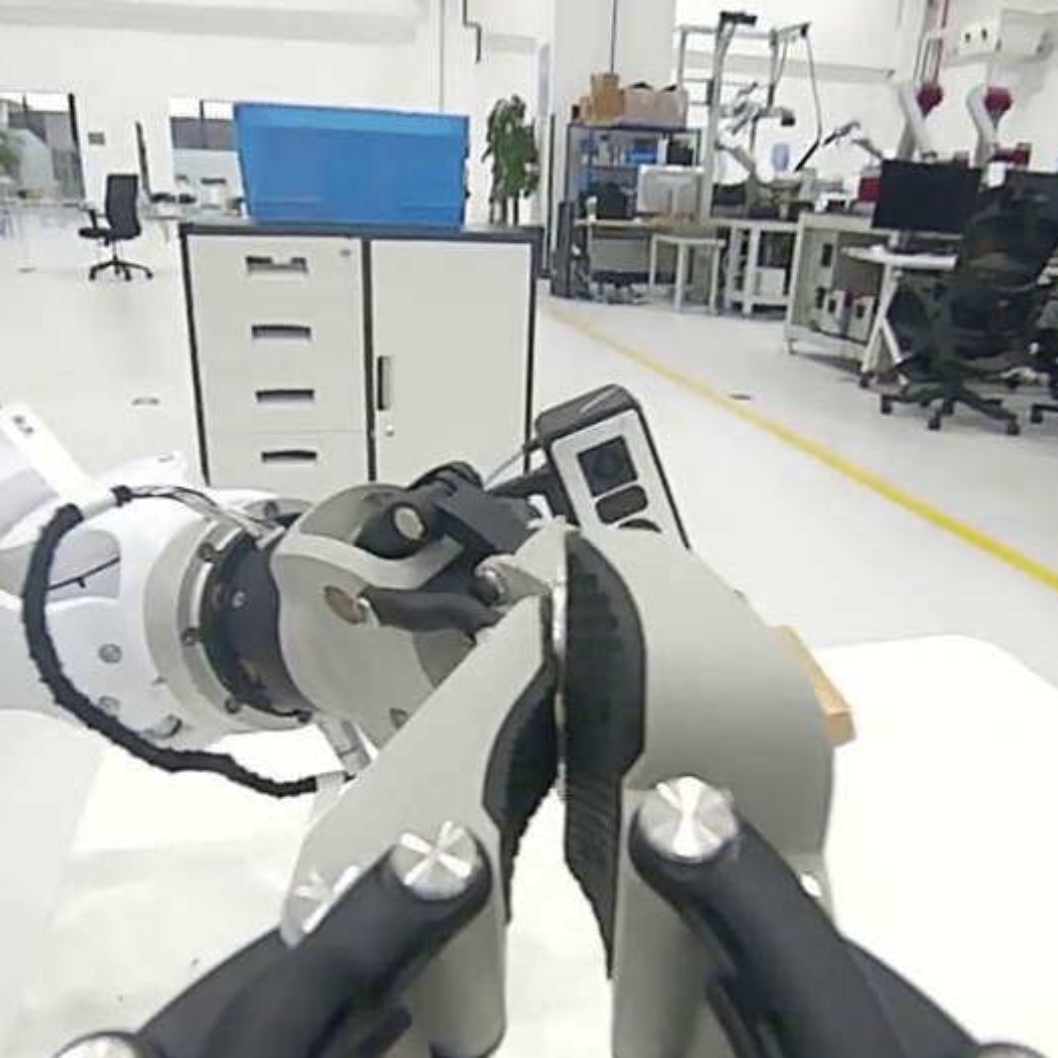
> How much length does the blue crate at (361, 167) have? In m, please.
approx. 0.469 m
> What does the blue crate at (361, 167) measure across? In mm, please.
approx. 233 mm
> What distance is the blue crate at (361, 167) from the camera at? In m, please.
approx. 1.992 m
